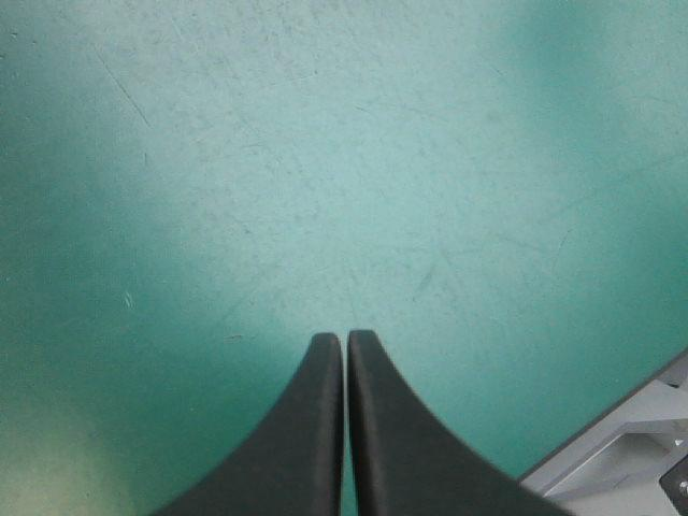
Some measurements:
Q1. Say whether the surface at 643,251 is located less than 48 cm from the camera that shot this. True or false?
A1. true

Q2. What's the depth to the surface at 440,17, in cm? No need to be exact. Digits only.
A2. 30

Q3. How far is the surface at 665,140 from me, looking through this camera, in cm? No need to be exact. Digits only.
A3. 30

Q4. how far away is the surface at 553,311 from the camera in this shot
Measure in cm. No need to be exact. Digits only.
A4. 27

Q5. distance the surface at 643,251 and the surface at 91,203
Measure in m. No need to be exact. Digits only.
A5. 0.28

